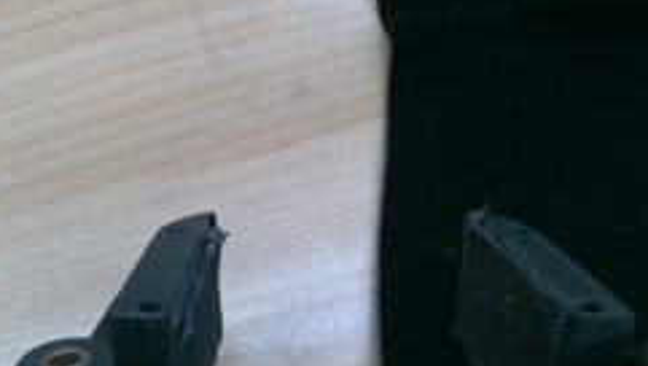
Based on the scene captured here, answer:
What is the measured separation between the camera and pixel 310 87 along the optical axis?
0.169m

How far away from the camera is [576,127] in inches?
6.81

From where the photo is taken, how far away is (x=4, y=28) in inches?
6.53

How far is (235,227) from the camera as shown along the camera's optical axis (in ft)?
0.467

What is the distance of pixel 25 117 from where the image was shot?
0.495 feet

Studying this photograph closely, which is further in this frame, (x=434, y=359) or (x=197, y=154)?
(x=197, y=154)

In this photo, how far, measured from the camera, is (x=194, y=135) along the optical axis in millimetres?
155

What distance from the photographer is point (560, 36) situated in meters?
0.191

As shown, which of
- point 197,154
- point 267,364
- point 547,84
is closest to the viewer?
point 267,364

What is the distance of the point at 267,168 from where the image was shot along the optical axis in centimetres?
15.3

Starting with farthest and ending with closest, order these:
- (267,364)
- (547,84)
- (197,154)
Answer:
(547,84)
(197,154)
(267,364)

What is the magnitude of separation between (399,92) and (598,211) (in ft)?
0.203

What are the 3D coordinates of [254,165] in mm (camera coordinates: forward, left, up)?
(153, 19, 4)

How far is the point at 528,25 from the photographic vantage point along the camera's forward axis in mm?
191

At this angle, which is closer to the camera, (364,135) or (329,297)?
(329,297)

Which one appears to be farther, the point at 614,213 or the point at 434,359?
the point at 614,213

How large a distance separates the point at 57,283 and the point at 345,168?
0.077 m

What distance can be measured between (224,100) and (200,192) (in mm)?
30

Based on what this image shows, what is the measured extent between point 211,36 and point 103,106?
0.128 feet

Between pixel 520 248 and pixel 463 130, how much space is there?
0.082 m

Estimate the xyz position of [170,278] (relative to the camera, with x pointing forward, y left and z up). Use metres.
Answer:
(0.077, 0.021, -0.013)

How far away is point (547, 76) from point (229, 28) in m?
0.096

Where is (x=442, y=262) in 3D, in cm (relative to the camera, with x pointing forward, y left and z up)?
(14.4, -2.8, -2.0)
